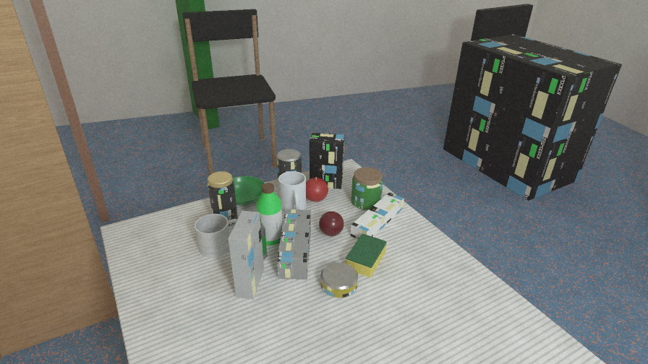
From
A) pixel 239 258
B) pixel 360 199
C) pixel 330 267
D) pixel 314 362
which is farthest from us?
pixel 360 199

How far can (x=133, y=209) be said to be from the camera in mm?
2293

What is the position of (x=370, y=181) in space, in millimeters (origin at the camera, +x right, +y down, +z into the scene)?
(129, -1, 1208)

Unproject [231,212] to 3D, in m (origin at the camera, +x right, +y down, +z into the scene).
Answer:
(-0.247, 0.082, 1.168)

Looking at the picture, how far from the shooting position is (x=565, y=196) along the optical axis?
2.466 meters

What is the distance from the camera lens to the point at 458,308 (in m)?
0.958

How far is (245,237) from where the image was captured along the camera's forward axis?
885 mm

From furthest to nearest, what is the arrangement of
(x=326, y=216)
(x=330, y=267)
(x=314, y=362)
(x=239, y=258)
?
(x=326, y=216)
(x=330, y=267)
(x=239, y=258)
(x=314, y=362)

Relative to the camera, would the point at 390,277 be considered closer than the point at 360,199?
Yes

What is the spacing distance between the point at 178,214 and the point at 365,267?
55.9 cm

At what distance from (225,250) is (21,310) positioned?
92.7cm

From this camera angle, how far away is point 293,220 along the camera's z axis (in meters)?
1.108

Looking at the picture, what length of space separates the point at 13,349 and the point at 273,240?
1.151 metres

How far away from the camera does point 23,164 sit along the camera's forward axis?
4.193 feet

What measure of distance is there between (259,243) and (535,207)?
1.890m

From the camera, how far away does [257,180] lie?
1330 millimetres

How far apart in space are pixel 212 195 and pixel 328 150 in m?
0.363

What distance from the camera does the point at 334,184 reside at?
53.04 inches

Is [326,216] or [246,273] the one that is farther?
[326,216]

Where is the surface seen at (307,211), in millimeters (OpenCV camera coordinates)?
(-44, 79, 1140)

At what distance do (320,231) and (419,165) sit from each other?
1.693m

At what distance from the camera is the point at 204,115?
237.3cm
